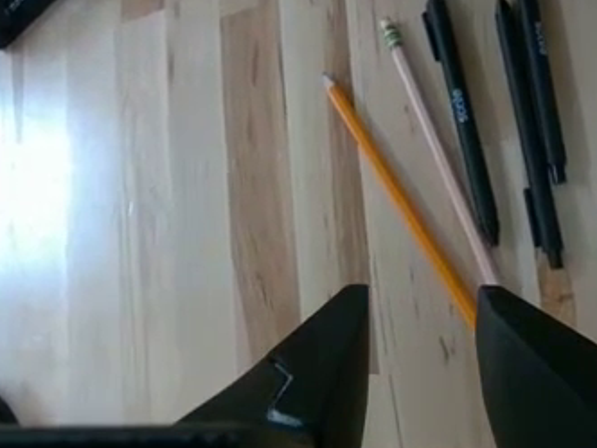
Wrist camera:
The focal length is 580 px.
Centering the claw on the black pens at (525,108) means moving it 0.063 m to the right and 0.005 m up.
